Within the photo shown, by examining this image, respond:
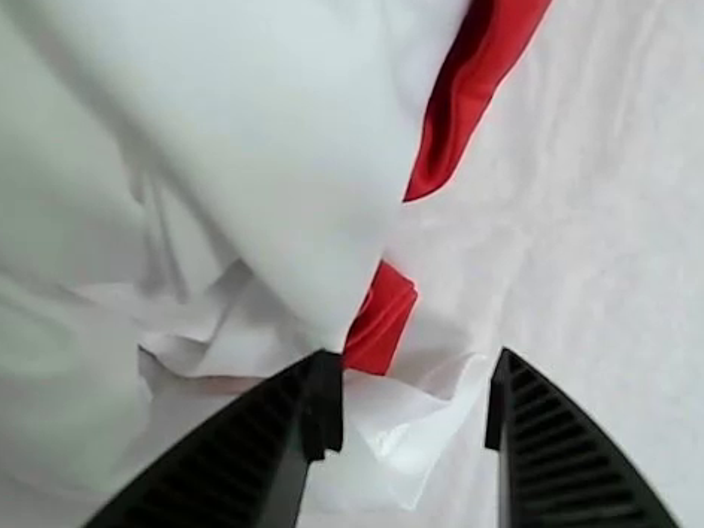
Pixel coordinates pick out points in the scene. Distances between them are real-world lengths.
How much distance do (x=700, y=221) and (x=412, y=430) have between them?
0.086m

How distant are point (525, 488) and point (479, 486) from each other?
108 mm

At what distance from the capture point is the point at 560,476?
0.093m

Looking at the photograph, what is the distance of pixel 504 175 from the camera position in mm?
158

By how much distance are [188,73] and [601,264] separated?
11.6 centimetres

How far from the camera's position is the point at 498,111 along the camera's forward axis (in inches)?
6.01

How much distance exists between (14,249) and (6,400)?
3.0cm

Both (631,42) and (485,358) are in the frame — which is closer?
(631,42)

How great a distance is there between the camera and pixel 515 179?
0.520 ft

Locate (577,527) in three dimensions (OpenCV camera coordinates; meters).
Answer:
(0.028, 0.033, 0.083)

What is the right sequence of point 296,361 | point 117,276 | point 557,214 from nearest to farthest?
point 117,276 → point 296,361 → point 557,214

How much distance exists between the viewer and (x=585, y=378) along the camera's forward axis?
0.586ft

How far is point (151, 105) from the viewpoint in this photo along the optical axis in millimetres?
90

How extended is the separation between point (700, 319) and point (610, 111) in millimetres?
61

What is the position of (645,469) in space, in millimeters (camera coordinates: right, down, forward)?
(84, 59, 190)

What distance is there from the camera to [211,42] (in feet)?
0.299

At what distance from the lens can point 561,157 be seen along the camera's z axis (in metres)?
0.156

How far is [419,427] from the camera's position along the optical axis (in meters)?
0.162

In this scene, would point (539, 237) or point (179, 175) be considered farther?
point (539, 237)

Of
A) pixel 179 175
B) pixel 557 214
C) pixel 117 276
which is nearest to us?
pixel 179 175

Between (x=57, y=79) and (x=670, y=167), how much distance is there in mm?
131

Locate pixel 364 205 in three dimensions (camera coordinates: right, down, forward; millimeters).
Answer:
(2, -10, 114)

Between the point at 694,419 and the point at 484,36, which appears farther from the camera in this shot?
the point at 694,419
